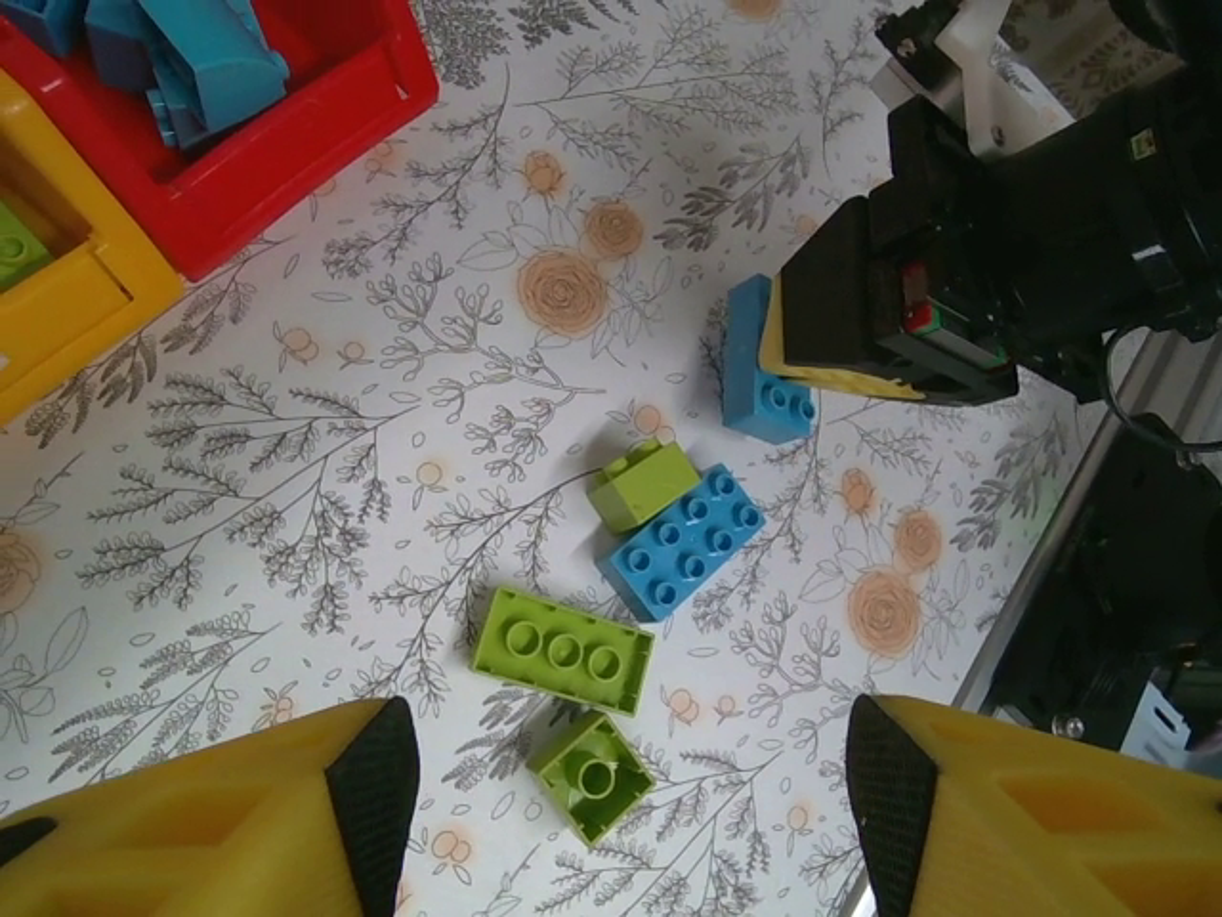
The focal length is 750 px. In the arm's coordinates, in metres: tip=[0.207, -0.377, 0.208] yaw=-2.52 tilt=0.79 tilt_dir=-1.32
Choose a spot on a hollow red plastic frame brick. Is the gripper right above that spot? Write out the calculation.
Hollow red plastic frame brick: pixel (363, 77)
Going straight down, the gripper lands at: (445, 693)
Offset right in the picture ≈ -0.046 m
Offset up in the picture ≈ 0.212 m
Picture right, in the arm's axes = (cos(yaw), sin(yaw)) = (cos(-2.52), sin(-2.52)) = (-0.813, -0.582)
Picture up, in the arm's axes = (-sin(yaw), cos(yaw)) = (0.582, -0.813)
Move = offset right · picture right + offset up · picture up = -0.046 · (-0.813, -0.582) + 0.212 · (0.582, -0.813) = (0.161, -0.146) m
Goal = tip + move = (0.207, -0.377) + (0.161, -0.146) = (0.368, -0.523) m
Length of the move = √(0.161² + (-0.146)²) = 0.217 m
Lined up (within 0.02 m)? 0.217 ≥ 0.02, so no
